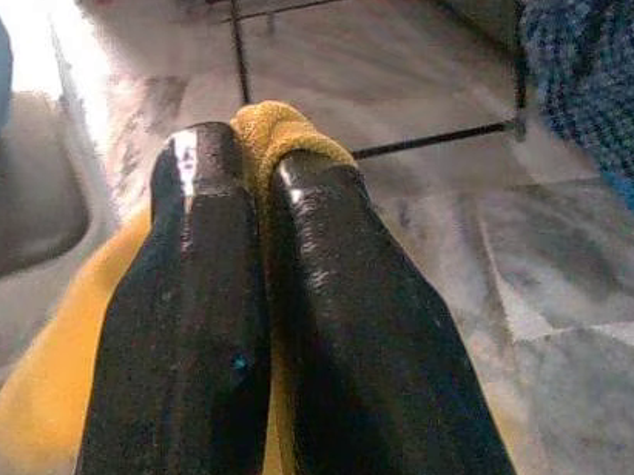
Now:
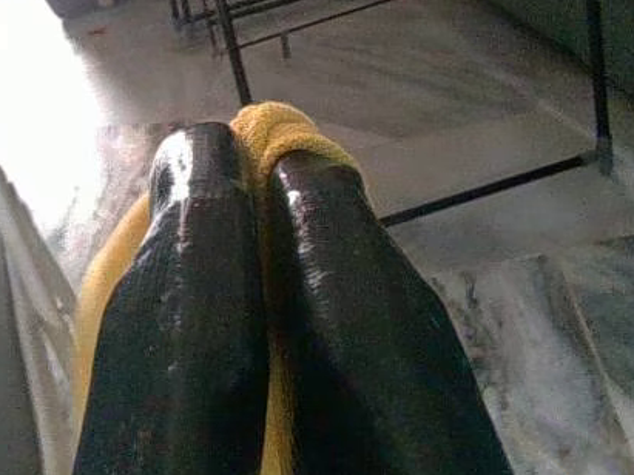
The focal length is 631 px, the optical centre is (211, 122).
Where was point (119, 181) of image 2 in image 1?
[118, 117]
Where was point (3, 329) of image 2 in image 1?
[56, 145]
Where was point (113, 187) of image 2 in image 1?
[112, 122]
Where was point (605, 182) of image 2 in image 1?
[517, 145]
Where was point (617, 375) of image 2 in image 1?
[506, 275]
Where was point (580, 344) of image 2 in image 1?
[482, 254]
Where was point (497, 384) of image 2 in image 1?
hidden
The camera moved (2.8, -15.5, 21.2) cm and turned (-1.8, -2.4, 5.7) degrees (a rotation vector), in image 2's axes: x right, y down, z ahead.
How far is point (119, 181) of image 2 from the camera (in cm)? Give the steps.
In image 1: (118, 117)
Lens distortion: small
With the camera's turn undone = (118, 117) rotated by (1.8, 2.4, -5.7) degrees = (144, 105)
Disparity in y = 105 − 181 = -76 px
Pixels from centre = 105 − 122 = -17 px
Depth = (focal length × move down − pixels from centre × move ahead) / disparity = (631 × (-15.5) − (-17) × 21.2) / (-76) = (-9780.5 − (-360.4)) / (-76) = -9420.1 / (-76) = 123.9 cm
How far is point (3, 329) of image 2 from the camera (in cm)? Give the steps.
In image 1: (56, 145)
Lens distortion: small
With the camera's turn undone = (56, 145) rotated by (1.8, 2.4, -5.7) degrees = (86, 139)
Disparity in y = 139 − 329 = -190 px
Pixels from centre = 139 − 122 = 17 px
Depth = (focal length × move down − pixels from centre × move ahead) / disparity = (631 × (-15.5) − 17 × 21.2) / (-190) = (-9780.5 − 360.4) / (-190) = -10140.9 / (-190) = 53.4 cm
